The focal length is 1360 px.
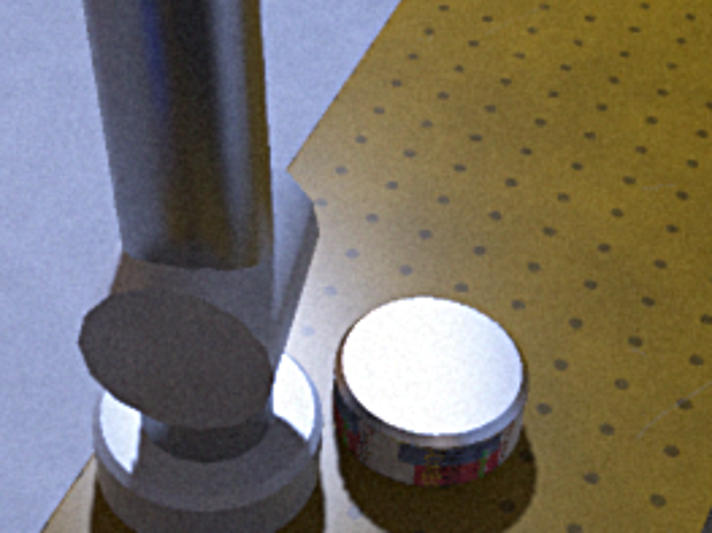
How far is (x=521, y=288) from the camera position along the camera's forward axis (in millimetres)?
679

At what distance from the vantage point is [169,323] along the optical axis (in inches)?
18.73

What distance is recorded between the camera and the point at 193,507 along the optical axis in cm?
53.7

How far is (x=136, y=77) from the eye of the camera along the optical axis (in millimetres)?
418

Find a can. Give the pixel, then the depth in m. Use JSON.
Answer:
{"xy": [429, 393], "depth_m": 0.581}

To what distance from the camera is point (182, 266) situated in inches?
18.59
